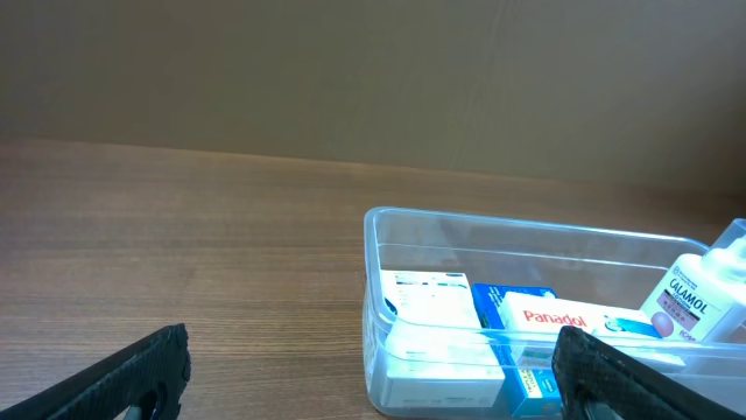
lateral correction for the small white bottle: right
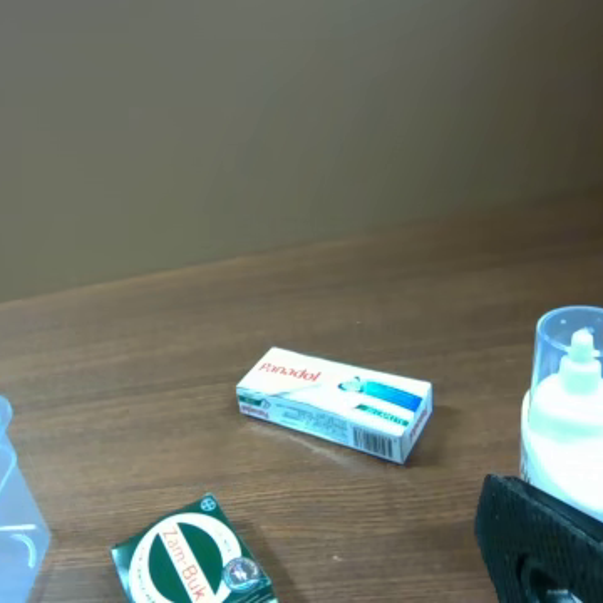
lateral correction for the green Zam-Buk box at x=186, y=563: left
